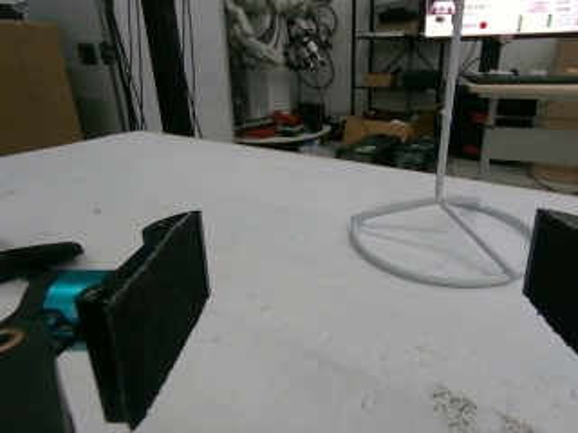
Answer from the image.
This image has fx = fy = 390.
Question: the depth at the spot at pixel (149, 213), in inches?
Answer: 14 in, roughly.

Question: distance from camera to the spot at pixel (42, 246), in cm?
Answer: Close to 27 cm.

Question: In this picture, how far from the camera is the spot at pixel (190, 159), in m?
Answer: It's about 0.52 m away.

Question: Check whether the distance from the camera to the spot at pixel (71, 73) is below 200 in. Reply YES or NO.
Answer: YES

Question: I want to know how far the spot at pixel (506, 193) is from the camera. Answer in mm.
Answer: Somewhere near 357 mm.

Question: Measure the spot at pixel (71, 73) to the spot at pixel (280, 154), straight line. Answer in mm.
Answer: approx 2232 mm

